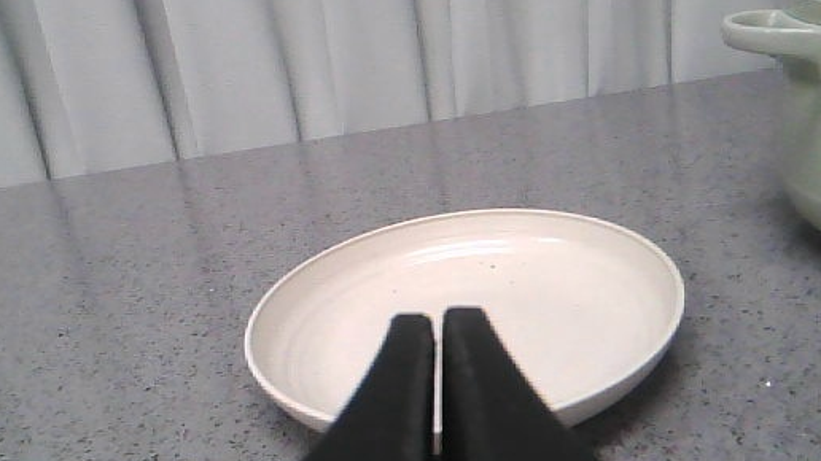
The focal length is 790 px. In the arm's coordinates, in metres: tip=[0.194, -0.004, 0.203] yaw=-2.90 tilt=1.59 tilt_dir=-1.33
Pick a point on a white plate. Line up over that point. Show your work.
White plate: at (579, 294)
Where the gripper would land: below the image
Gap right in the image ≈ 0.057 m
Gap up in the image ≈ 0.240 m
Image right, in the arm's axes = (cos(yaw), sin(yaw)) = (cos(-2.90), sin(-2.90)) = (-0.971, -0.239)
Image up, in the arm's axes = (-sin(yaw), cos(yaw)) = (0.239, -0.971)
Move = gap right * image right + gap up * image up = 0.057 * (-0.971, -0.239) + 0.240 * (0.239, -0.971) = (0.002, -0.247) m
New position = tip + move = (0.194, -0.004) + (0.002, -0.247) = (0.196, -0.251) m
Length of the move = sqrt(0.002^2 + (-0.247)^2) = 0.247 m
Lined up before the move (within 0.02 m)? 0.247 >= 0.02, so no
